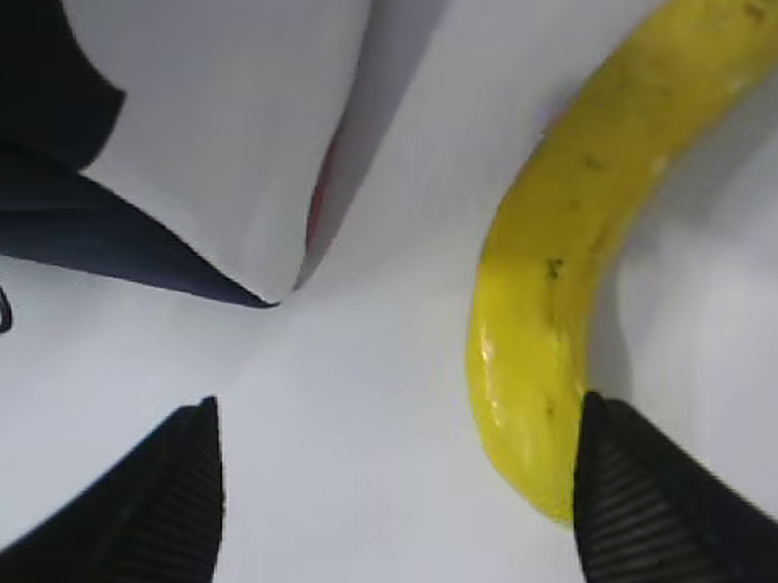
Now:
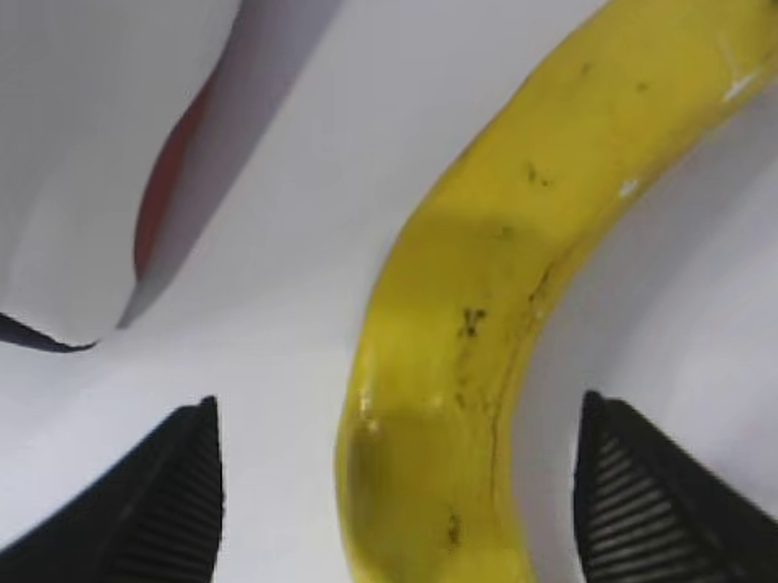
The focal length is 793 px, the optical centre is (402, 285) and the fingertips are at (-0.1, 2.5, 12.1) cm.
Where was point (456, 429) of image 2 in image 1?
[548, 341]
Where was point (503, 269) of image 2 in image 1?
[574, 229]
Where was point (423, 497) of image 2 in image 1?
[527, 388]
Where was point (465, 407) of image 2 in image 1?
[554, 326]
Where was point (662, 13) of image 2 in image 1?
[677, 37]
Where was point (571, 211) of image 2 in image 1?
[619, 185]
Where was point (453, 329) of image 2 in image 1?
[541, 274]
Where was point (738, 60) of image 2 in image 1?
[733, 68]
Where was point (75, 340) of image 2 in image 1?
[271, 299]
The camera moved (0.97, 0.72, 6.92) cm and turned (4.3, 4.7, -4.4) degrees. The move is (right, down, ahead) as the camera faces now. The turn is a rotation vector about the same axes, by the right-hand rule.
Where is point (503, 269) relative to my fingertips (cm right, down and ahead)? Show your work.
In image 1: (574, 229)
Lens distortion: small
Corrected for the turn = (574, 229) rotated by (-4.3, -4.7, 4.4) degrees = (508, 300)
Shift in y = 300 - 269 = 31 px
Pixels from centre = 300 - 285 = 15 px
Depth = (focal length * move down - pixels from centre * move ahead) / shift = (793 * 0.72 - 15 * 6.92) / 31 = (570.96 - 103.8) / 31 = 467.16 / 31 = 15.1 cm
Right of the camera = (x - centre x) * depth / focal length = (503 - 402) * 15.1 / 793 = 1.9 cm
Down from the camera = (y - centre y) * depth / focal length = (269 - 285) * 15.1 / 793 = -0.3 cm
Offset = (right, down, depth) - fingertips = (1.9, -0.3, 15.1) - (-0.1, 2.5, 12.1) = (2.0, -2.8, 3.0) cm
Is that point where the fingertips would close? no
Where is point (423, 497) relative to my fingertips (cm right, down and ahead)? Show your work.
In image 1: (527, 388)
Lens distortion: small
Corrected for the turn = (527, 388) rotated by (-4.3, -4.7, 4.4) degrees = (452, 455)
Shift in y = 455 - 497 = -42 px
Pixels from centre = 455 - 285 = 170 px
Depth = (focal length * move down - pixels from centre * move ahead) / shift = (793 * 0.72 - 170 * 6.92) / (-42) = (570.96 - 1176.4) / (-42) = -605.44 / (-42) = 14.4 cm
Right of the camera = (x - centre x) * depth / focal length = (423 - 402) * 14.4 / 793 = 0.4 cm
Down from the camera = (y - centre y) * depth / focal length = (497 - 285) * 14.4 / 793 = 3.8 cm
Offset = (right, down, depth) - fingertips = (0.4, 3.8, 14.4) - (-0.1, 2.5, 12.1) = (0.5, 1.3, 2.3) cm
Is that point where the fingertips would close? no
